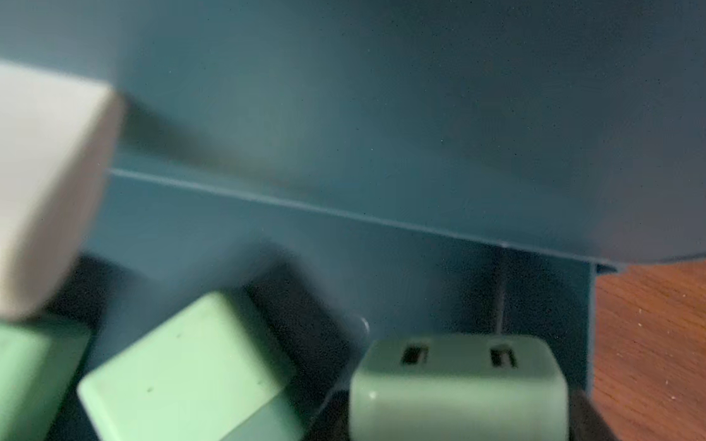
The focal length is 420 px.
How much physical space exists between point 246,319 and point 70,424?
0.061m

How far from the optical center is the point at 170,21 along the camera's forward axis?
1.81 inches

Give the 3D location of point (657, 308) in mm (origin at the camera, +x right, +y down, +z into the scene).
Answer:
(192, 53, 243)

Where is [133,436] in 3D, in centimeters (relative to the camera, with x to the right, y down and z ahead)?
(-5.2, 4.9, 12.4)

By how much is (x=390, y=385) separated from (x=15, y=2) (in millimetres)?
71

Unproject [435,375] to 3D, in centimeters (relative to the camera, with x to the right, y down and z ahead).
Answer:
(1.6, 2.6, 7.9)

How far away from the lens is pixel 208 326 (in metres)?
0.130

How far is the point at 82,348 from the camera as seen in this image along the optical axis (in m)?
0.146

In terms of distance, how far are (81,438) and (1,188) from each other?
0.123 meters

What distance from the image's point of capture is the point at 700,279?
9.81 inches

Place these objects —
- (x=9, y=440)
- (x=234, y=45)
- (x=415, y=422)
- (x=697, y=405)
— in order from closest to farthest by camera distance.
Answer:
(x=234, y=45) < (x=415, y=422) < (x=9, y=440) < (x=697, y=405)

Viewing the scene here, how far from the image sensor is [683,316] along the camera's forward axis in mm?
243

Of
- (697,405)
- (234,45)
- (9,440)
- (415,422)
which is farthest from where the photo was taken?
(697,405)

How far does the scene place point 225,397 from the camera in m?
0.126

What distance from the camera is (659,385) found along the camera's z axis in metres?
0.235

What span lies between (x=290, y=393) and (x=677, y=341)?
24.6 centimetres

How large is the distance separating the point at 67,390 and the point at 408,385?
11.8cm

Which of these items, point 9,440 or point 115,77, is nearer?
point 115,77

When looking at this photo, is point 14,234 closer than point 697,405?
Yes

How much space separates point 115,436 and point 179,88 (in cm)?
10.0

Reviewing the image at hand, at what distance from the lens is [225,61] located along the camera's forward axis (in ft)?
0.163

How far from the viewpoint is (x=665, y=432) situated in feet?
0.755
